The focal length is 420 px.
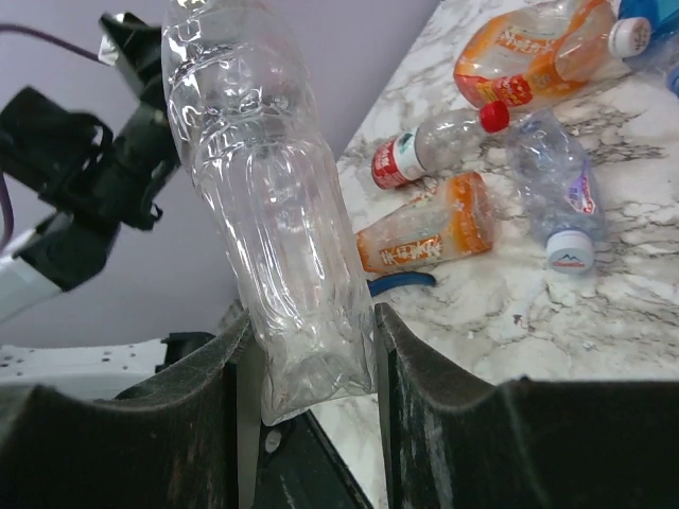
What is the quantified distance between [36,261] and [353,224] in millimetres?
400

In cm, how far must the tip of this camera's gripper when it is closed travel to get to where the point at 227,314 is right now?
73.3

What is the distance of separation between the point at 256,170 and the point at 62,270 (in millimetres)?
332

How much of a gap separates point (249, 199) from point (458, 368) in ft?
0.279

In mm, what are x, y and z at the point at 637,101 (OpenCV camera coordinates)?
(263, -140, 366)

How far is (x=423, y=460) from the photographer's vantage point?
0.188 ft

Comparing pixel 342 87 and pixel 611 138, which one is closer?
pixel 611 138

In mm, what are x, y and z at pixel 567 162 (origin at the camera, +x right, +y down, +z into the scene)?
(204, -86, 374)

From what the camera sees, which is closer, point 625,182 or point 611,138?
point 625,182

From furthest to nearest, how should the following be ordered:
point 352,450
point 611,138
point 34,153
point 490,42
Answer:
point 490,42
point 352,450
point 611,138
point 34,153

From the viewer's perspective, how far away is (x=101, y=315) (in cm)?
73.9

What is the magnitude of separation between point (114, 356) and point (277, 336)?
0.449 m

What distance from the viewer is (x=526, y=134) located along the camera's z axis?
1.338 ft

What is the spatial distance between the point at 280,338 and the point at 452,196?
13.07 inches

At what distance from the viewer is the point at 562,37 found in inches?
15.83

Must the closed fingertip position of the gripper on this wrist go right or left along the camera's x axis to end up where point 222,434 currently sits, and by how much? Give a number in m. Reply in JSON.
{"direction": "left", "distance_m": 0.017}

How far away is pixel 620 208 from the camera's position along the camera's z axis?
1.084 feet

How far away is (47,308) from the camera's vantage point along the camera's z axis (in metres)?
0.697

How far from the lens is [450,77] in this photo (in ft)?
2.073

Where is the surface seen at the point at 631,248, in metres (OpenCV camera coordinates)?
(0.217, -0.007, 0.309)

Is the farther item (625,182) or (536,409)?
(625,182)

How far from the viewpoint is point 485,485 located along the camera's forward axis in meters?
0.041

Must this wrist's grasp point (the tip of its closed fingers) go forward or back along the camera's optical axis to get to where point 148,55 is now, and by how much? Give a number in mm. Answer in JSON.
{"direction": "forward", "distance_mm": 157}

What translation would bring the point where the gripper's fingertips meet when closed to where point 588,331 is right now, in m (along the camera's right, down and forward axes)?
(0.187, 0.035, 0.155)

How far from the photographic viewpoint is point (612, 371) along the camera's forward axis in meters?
0.279

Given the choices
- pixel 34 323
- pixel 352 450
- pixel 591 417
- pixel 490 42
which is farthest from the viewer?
pixel 34 323

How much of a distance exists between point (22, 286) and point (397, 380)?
17.05 inches
